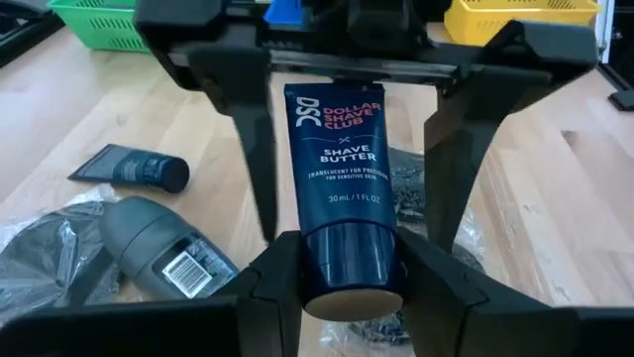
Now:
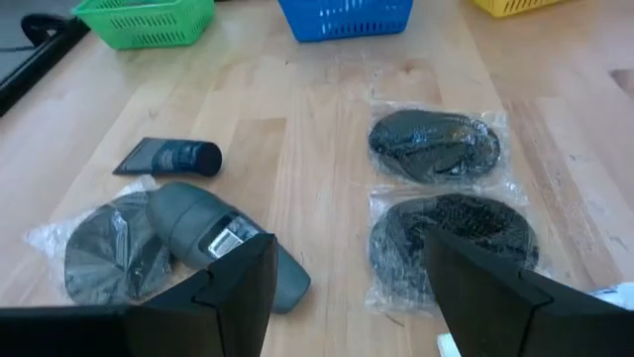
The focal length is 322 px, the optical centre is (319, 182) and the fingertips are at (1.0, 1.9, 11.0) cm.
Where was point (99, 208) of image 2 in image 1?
[46, 215]
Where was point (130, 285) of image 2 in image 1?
[70, 303]
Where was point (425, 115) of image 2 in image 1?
[396, 153]
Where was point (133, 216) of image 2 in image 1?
[84, 228]
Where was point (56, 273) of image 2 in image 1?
out of view
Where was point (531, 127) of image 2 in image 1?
[492, 176]
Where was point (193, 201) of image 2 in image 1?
[153, 219]
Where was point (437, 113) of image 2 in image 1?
[407, 152]
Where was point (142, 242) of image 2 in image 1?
[89, 257]
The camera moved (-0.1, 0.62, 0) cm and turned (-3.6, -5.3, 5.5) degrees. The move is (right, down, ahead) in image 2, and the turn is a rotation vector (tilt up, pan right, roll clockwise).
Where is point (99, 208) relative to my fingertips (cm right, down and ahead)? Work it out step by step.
In image 1: (46, 215)
Lens distortion: small
Corrected for the turn = (46, 215) rotated by (3.6, 5.3, -5.5) degrees = (98, 216)
Shift in y = 216 − 208 = 8 px, too small to triangulate
Depth by eye ≈ 24.0 cm
Right of the camera ≈ -16.6 cm
Down from the camera ≈ 2.0 cm
Offset = (right, down, depth) − fingertips = (-16.6, 2.0, 24.0) − (1.0, 1.9, 11.0) = (-17.6, 0.1, 13.0) cm
Would the fingertips close on that exact spot? no
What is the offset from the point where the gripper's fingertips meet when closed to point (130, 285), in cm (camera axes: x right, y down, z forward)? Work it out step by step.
In image 1: (70, 303)
Lens distortion: small
Corrected for the turn = (70, 303) rotated by (3.6, 5.3, -5.5) degrees = (130, 294)
Shift in y = 294 − 285 = 9 px, too small to triangulate
Depth by eye ≈ 19.5 cm
Right of the camera ≈ -11.6 cm
Down from the camera ≈ 6.3 cm
Offset = (right, down, depth) − fingertips = (-11.6, 6.3, 19.5) − (1.0, 1.9, 11.0) = (-12.6, 4.4, 8.5) cm
Would the fingertips close on that exact spot? no
